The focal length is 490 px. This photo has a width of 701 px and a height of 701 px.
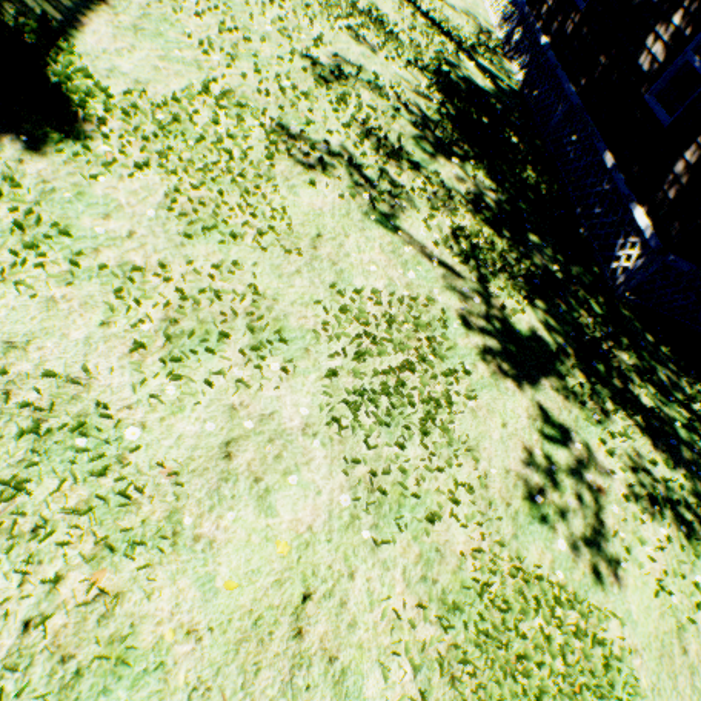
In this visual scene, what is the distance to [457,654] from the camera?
3513 millimetres

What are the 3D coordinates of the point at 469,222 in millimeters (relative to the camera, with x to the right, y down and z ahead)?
(1852, -1940, 7764)

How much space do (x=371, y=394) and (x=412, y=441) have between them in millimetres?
612

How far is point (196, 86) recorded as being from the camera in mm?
6662

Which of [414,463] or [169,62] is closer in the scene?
[414,463]

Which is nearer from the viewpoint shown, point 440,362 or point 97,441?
point 97,441

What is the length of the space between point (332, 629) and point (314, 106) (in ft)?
23.4

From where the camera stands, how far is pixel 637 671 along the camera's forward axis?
4.11 metres

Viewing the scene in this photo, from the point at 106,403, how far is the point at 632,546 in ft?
17.4

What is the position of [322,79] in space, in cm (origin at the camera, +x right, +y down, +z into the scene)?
(-43, -430, 841)

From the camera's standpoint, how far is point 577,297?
787cm

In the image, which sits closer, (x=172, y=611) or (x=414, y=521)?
(x=172, y=611)

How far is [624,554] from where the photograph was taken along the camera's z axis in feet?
16.1

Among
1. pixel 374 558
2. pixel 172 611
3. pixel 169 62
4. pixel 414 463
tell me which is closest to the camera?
pixel 172 611

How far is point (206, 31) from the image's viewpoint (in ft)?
25.1

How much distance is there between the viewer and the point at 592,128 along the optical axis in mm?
9939

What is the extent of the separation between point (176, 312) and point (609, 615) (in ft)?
16.0

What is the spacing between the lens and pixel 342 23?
10243 millimetres

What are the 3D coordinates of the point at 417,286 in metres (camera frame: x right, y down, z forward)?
(0.84, -0.76, 6.17)

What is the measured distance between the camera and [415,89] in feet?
32.7

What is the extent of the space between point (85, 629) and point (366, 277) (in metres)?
4.31

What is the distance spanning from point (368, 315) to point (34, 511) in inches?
135

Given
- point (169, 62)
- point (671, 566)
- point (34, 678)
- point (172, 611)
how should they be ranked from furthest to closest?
point (169, 62) → point (671, 566) → point (172, 611) → point (34, 678)
